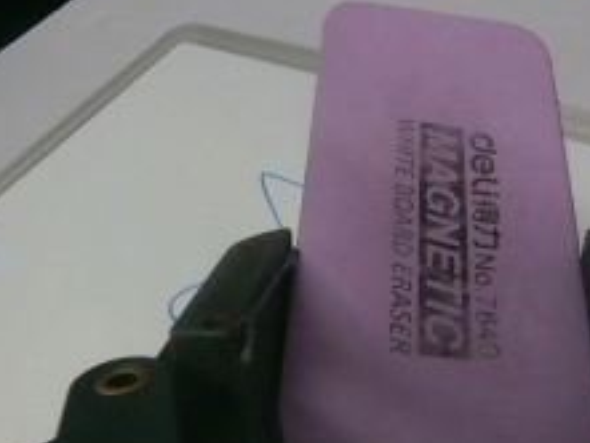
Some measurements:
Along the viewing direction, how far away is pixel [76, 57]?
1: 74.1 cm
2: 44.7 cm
2
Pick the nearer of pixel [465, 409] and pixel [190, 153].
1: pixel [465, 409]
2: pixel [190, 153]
1
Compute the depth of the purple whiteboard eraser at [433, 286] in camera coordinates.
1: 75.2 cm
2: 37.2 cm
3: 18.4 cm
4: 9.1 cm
4
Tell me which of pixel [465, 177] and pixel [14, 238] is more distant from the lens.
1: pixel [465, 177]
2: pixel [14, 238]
2
